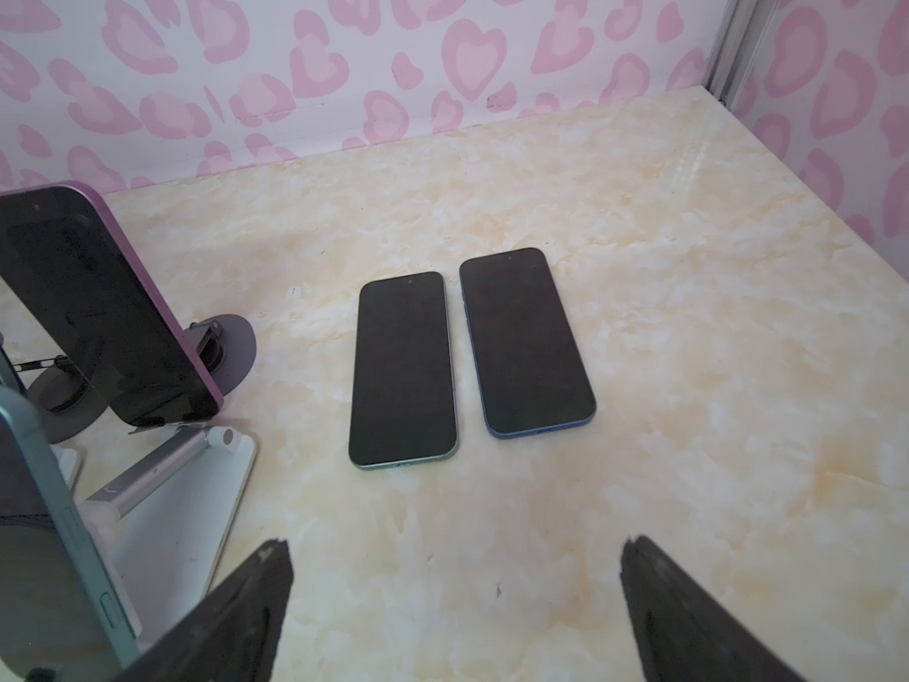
the back phone at (405,403) broader than 9 centimeters
No
Need the farther of the dark round stand at (223,335) and the teal phone at (41,566) from the camera.
The dark round stand
Camera distance of the back phone at (405,403)? Round it.
26 centimeters
